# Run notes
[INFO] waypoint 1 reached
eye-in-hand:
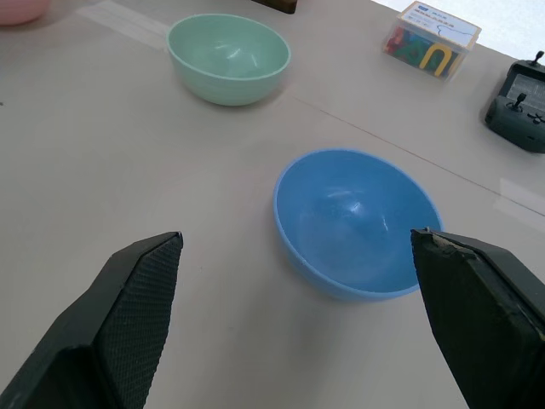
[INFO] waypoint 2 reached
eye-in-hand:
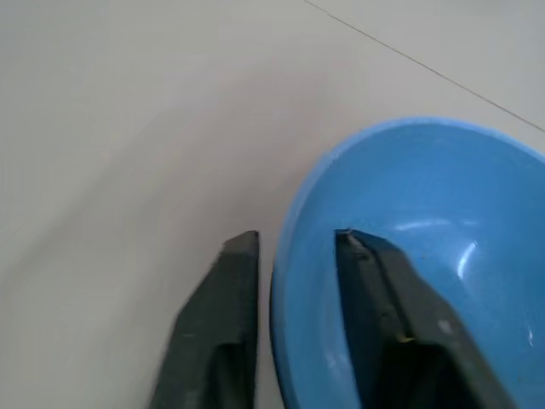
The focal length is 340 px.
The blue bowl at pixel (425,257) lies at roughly fourteen centimetres from the camera.
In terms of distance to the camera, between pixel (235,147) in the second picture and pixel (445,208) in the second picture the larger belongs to pixel (235,147) in the second picture.
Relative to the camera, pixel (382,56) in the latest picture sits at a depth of twenty-two centimetres.
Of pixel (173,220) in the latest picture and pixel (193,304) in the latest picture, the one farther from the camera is pixel (173,220) in the latest picture.
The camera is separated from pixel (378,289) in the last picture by seven centimetres.
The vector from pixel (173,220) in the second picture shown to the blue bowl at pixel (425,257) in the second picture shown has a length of eleven centimetres.
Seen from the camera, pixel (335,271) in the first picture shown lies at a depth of twenty-six centimetres.
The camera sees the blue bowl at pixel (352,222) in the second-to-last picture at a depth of twenty-nine centimetres.
